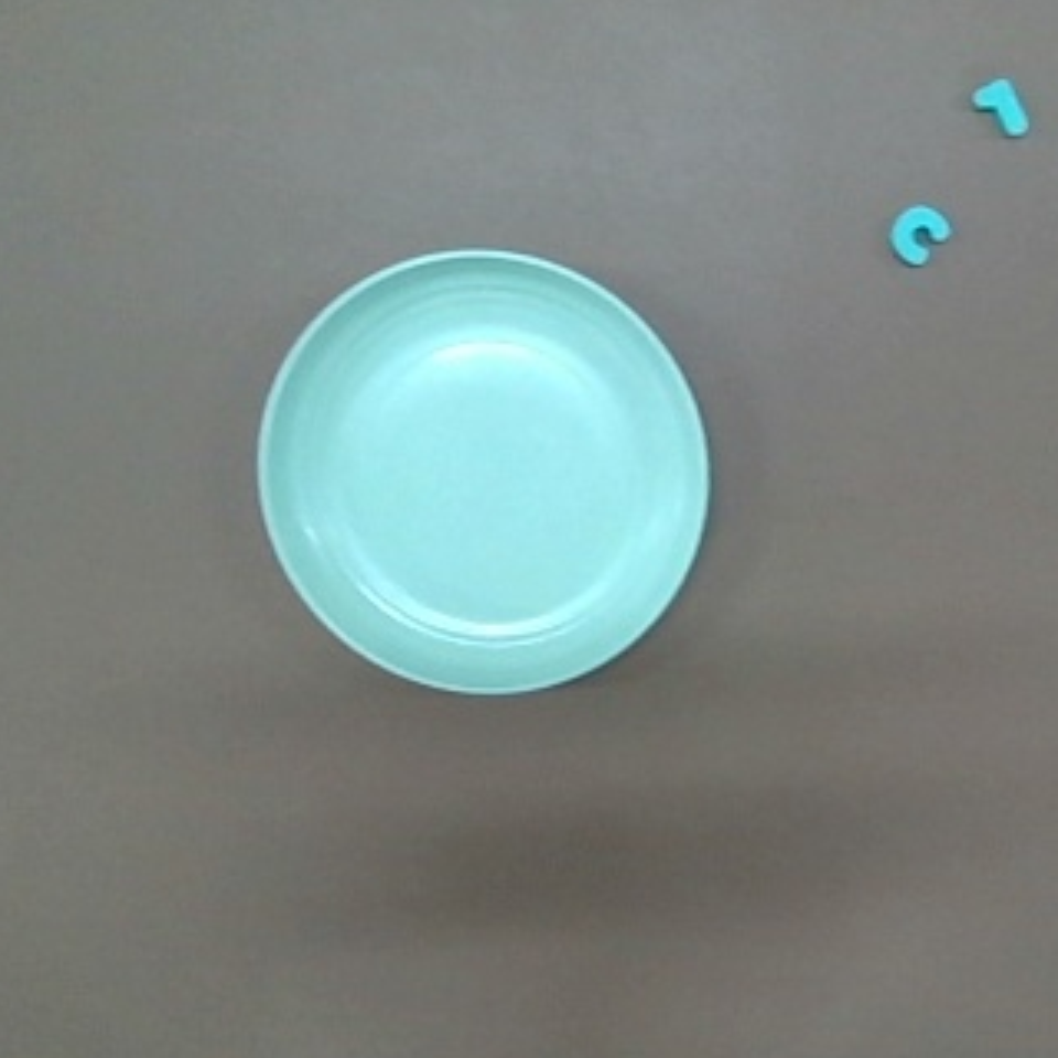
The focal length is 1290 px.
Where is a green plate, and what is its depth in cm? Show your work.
Pixel: (481, 447)
Opposite edges: (259, 472), (705, 472)
Size in pixels = 705 - 259 = 446 px
Physical size: about 19.7 cm
Distance from the camera = focal length * physical size / size in pixels = 1290 * 19.7 / 446 = 57.0 cm
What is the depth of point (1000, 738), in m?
0.639
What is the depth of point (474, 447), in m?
0.585
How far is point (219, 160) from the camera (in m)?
0.557
